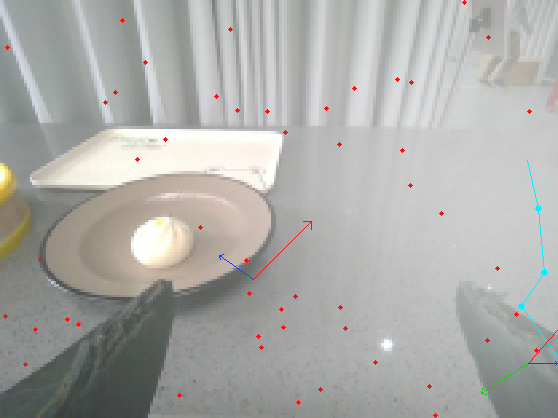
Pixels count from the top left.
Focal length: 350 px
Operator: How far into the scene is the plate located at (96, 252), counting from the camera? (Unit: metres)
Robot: 0.337 m
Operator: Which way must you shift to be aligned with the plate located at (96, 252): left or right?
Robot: Left
